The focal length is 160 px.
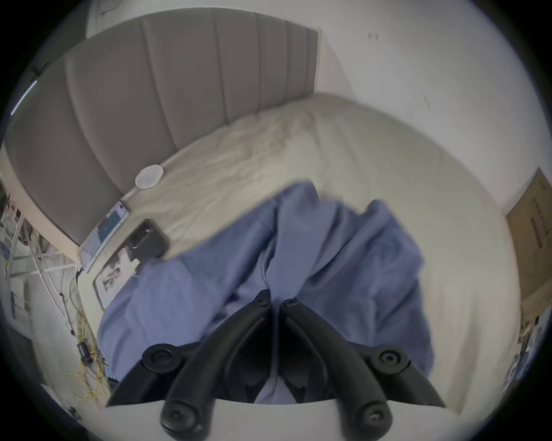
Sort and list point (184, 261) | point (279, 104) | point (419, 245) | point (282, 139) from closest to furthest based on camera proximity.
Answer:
point (184, 261), point (419, 245), point (282, 139), point (279, 104)

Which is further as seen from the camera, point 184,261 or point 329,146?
point 329,146

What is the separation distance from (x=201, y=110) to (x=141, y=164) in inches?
7.36

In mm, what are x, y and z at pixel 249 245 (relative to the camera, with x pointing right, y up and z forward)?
(-28, -24, 165)

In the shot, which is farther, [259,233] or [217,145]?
[217,145]

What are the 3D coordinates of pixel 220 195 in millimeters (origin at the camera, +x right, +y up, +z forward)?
(-85, 39, 237)

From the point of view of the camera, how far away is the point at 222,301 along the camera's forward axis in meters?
0.136

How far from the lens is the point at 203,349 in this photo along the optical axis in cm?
4.8

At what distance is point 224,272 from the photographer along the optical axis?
0.152 meters

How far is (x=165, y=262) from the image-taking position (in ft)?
0.514

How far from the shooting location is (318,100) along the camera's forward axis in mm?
590

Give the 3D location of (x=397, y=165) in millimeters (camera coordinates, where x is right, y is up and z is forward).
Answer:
(288, 132, 306)

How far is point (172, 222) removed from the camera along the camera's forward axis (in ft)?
0.684

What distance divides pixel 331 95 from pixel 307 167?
2.458 ft

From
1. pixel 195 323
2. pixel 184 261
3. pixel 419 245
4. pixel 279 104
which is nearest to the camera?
pixel 195 323

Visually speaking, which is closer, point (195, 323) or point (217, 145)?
point (195, 323)

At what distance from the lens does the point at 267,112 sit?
1.482 feet

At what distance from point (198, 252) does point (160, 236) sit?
0.269 feet

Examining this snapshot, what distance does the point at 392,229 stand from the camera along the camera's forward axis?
0.178 meters

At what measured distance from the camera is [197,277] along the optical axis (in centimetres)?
14.9

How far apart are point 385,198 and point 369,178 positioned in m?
0.052

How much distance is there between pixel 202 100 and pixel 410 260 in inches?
19.44

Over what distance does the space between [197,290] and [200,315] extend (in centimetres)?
2.6
